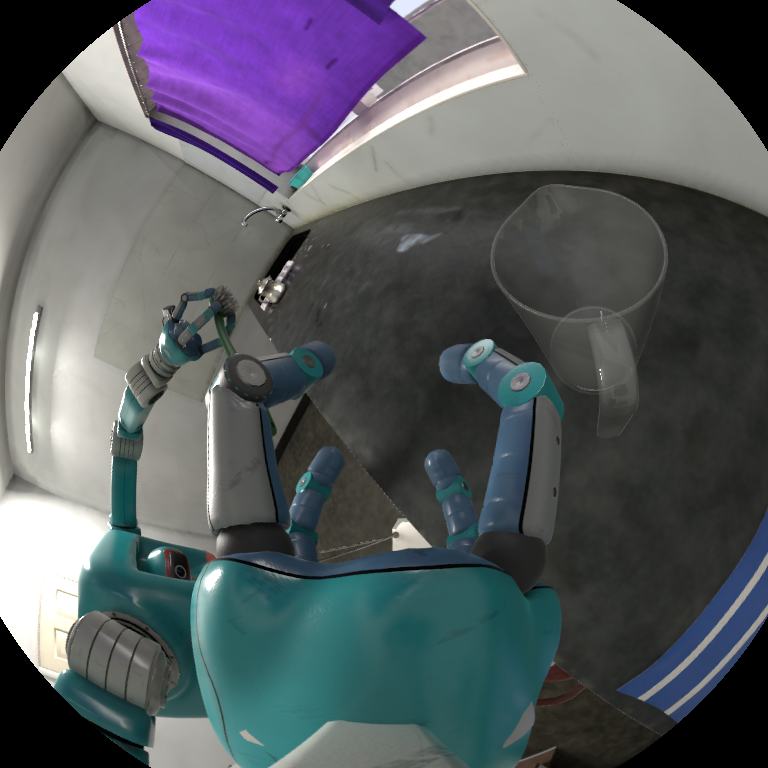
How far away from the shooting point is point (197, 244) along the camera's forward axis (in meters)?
1.237

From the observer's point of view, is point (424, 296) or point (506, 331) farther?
point (424, 296)

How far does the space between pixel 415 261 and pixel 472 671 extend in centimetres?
52.1

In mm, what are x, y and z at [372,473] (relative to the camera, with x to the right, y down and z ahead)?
(-16, 123, 359)

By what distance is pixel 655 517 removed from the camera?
4.84 inches

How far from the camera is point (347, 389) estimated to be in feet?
1.527

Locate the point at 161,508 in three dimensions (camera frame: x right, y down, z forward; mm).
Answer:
(-2017, 1129, 1682)

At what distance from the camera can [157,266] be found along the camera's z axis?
3.735 feet

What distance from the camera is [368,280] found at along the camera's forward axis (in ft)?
1.825

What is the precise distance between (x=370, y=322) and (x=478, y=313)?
0.219 metres

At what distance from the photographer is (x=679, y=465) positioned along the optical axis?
121 mm

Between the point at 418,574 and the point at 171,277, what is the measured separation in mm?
1910

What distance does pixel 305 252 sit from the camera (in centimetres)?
103.7

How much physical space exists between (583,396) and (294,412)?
2.132 meters

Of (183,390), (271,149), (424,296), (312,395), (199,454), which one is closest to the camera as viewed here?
(424,296)

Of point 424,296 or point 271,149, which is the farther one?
point 271,149

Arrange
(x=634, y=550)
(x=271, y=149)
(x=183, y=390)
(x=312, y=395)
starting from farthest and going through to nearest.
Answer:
(x=183, y=390), (x=271, y=149), (x=312, y=395), (x=634, y=550)

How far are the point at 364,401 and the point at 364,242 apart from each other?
1.531 feet

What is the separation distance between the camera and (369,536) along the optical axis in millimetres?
1297

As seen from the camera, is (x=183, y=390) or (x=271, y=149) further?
(x=183, y=390)

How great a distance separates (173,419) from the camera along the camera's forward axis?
1.559m

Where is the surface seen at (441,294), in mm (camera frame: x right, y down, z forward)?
(87, -136, 390)

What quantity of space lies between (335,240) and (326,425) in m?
1.358
